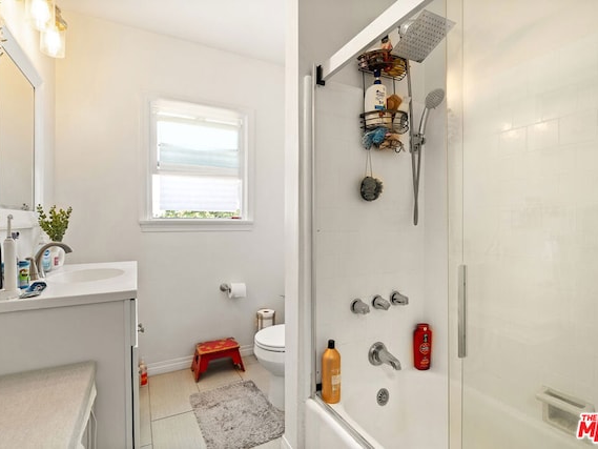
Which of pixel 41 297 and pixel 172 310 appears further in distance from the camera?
pixel 172 310

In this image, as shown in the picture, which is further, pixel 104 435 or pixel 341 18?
pixel 341 18

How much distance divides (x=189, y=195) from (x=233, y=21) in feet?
4.38

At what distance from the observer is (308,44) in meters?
1.47

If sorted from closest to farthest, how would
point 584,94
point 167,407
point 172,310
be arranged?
point 584,94
point 167,407
point 172,310

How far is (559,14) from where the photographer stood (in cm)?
125

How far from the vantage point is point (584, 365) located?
46.2 inches

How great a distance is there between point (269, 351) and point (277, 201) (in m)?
1.39

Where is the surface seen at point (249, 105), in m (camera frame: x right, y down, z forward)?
(-0.43, -1.03, 2.74)

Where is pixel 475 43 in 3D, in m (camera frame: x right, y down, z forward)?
(0.80, -0.82, 1.46)

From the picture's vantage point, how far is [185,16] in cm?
222

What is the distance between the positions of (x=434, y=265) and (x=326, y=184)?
0.79 meters

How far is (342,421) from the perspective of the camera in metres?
1.27

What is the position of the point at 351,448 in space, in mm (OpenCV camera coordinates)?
(188, 807, 1149)

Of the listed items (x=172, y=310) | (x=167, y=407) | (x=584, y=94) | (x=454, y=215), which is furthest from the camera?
(x=172, y=310)

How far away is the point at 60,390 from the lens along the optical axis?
1.01 metres

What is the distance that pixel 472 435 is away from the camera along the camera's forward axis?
130 centimetres

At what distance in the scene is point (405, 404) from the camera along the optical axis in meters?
1.58

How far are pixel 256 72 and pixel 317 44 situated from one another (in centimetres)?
145

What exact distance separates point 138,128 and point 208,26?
0.92 m

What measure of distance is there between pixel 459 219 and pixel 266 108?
6.46 feet

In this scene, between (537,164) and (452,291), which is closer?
(537,164)

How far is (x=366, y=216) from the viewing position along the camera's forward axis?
1.60 meters
